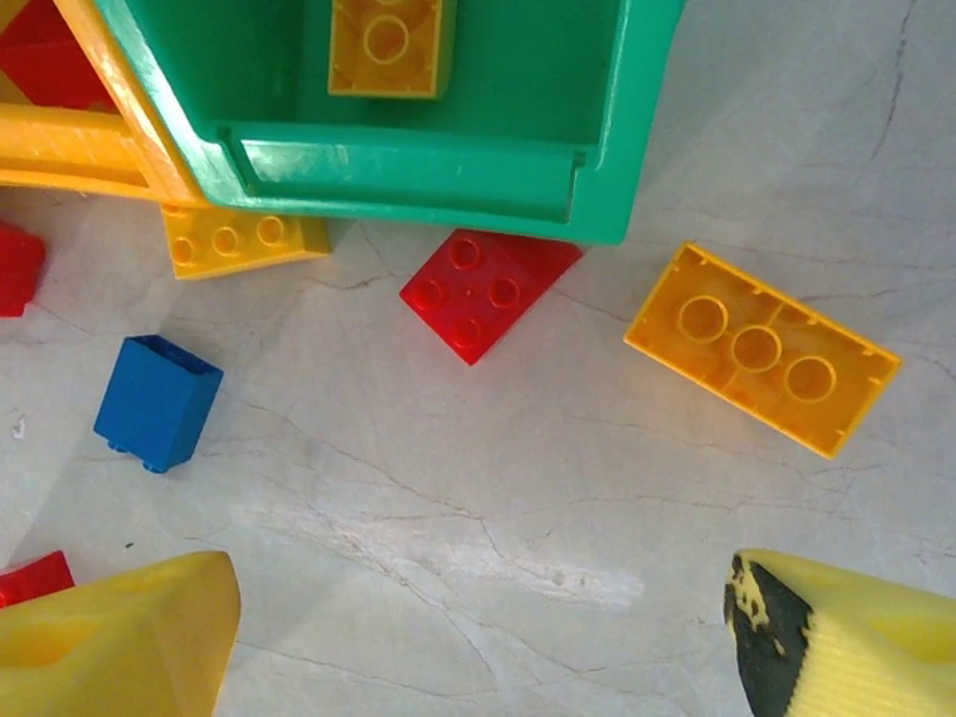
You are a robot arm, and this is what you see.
Along the image's vertical axis, the green container at x=529, y=148 is displaced from the orange lego at x=711, y=321 in this direction: up.
Vertical direction in the photo, the red lego at x=483, y=277 to the green container at x=529, y=148: up.
From the jaws, the orange lego at x=711, y=321 is off to the right as seen in the photo.
Horizontal side of the green container at x=529, y=148 where the fingertips appear: left
